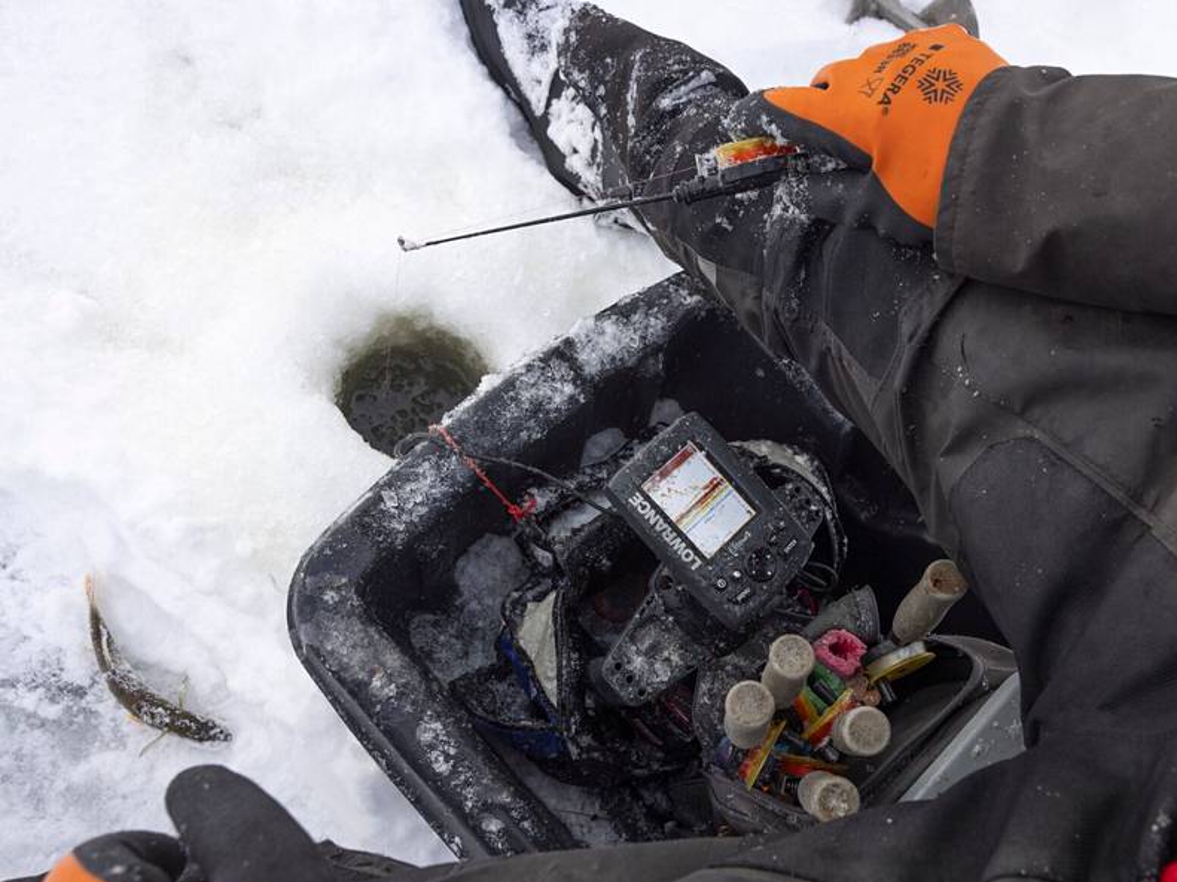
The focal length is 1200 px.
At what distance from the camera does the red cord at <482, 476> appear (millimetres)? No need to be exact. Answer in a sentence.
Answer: The red cord at <482, 476> has a depth from the camera of 849 millimeters.
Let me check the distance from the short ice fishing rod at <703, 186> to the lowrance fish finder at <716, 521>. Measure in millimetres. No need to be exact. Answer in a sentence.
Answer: From the short ice fishing rod at <703, 186> to the lowrance fish finder at <716, 521> it is 235 millimeters.
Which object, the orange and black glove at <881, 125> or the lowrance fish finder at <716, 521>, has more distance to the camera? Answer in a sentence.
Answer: In terms of distance to the camera, between the orange and black glove at <881, 125> and the lowrance fish finder at <716, 521> the larger belongs to the lowrance fish finder.
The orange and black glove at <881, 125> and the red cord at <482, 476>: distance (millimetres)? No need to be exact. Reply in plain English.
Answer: Straight-line distance, the orange and black glove at <881, 125> to the red cord at <482, 476>: 361 millimeters.
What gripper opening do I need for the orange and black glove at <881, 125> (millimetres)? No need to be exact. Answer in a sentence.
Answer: The real-world width of the orange and black glove at <881, 125> is close to 110 millimeters.
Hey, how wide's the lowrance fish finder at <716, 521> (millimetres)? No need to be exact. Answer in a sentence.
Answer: The width of the lowrance fish finder at <716, 521> is 91 millimeters.
